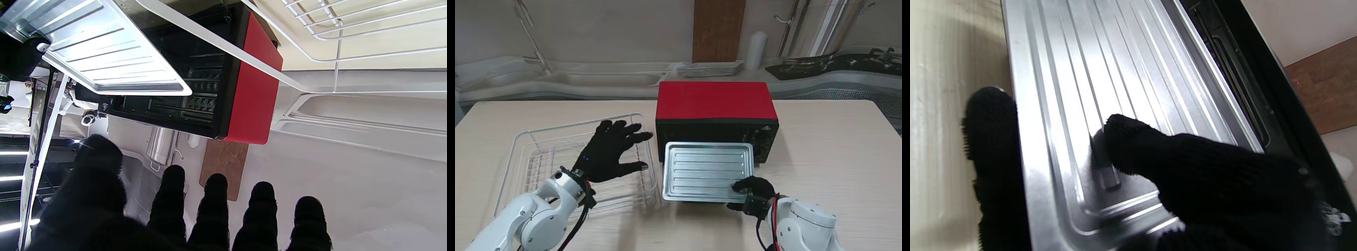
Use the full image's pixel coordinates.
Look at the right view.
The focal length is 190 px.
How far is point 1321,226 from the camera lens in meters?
0.047

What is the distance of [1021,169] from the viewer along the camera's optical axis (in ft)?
0.255

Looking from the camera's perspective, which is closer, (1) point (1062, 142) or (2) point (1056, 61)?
(1) point (1062, 142)

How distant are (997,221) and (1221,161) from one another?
8.4 cm

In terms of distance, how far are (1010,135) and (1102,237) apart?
62mm

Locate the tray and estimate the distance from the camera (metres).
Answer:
(1119, 63), 0.153 metres

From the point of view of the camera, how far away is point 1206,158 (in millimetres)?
63

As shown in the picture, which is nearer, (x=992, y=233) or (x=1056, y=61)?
(x=992, y=233)

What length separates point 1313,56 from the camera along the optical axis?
1.211 feet

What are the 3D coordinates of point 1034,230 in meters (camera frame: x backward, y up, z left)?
(-0.072, -0.040, 0.035)

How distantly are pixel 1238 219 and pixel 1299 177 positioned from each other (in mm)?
20

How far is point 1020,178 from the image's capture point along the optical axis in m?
0.077

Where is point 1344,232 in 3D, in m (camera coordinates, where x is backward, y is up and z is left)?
(-0.131, -0.076, -0.155)

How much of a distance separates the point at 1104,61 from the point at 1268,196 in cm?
12.9

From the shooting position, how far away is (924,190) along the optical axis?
110 millimetres

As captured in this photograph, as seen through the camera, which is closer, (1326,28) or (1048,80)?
(1048,80)

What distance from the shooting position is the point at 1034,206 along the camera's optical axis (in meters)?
0.075

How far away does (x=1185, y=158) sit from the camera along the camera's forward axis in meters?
0.067
